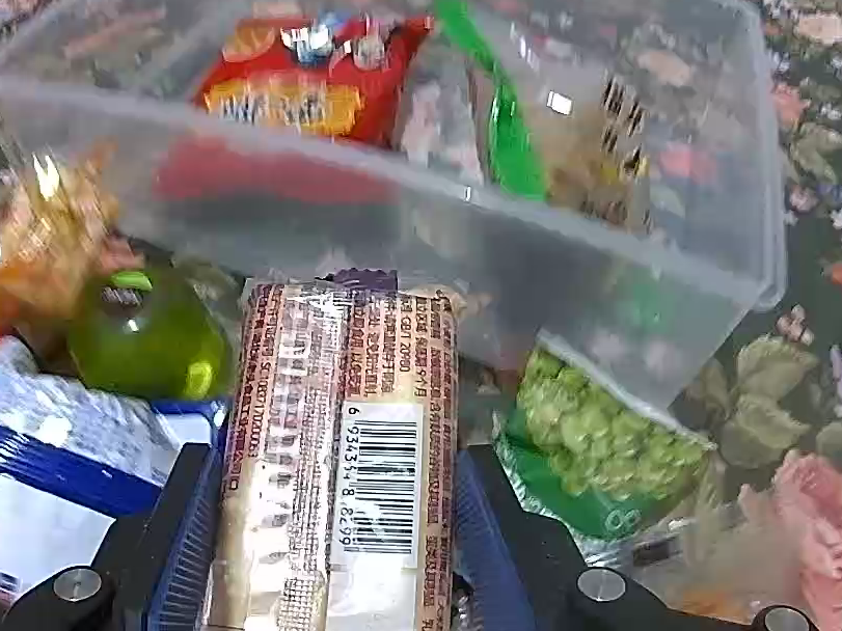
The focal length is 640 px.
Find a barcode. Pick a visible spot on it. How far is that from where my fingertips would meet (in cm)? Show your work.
Where the fingertips would meet: pixel (337, 486), depth ~ 12.9 cm
Barcode: pixel (377, 433), depth ~ 11.3 cm
Ahead = object depth - fingertip depth = 11.3 - 12.9 = -1.6 cm
Right of the fingertips ~ 0.7 cm
Down from the fingertips ~ -1.5 cm
Total distance = sqrt(ahead**2 + right**2 + down**2) = sqrt((-1.6)**2 + 0.7**2 + (-1.5)**2) = 2.3 cm
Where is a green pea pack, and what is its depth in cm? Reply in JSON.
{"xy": [596, 461], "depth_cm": 14.6}
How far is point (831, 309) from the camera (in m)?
0.19
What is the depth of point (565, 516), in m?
0.14
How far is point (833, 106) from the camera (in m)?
0.28
